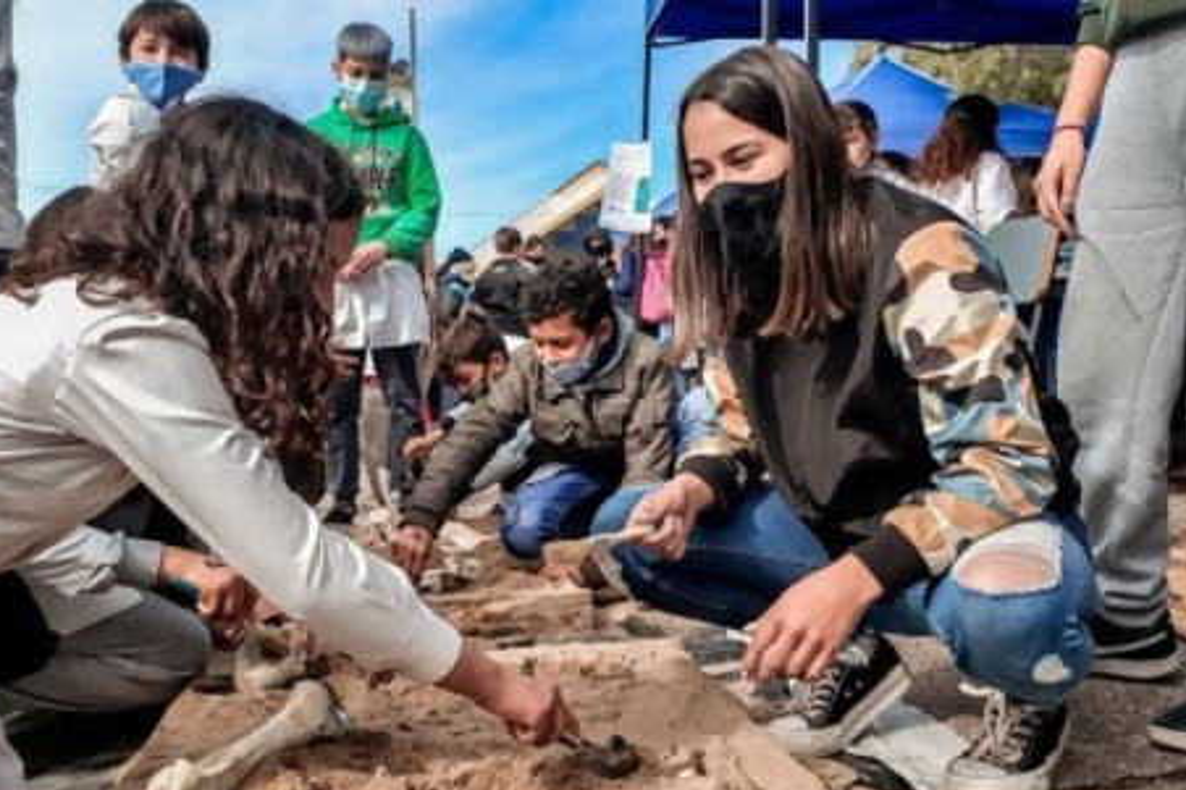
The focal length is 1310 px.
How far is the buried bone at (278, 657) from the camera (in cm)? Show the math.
Edges: (235, 657), (312, 657)
Physical span ≈ 14.3 cm
Span in the image = 312 - 235 = 77 px
Distance from the camera = focal length · physical span / span in the image = 1310 · 14.3 / 77 = 243.3 cm
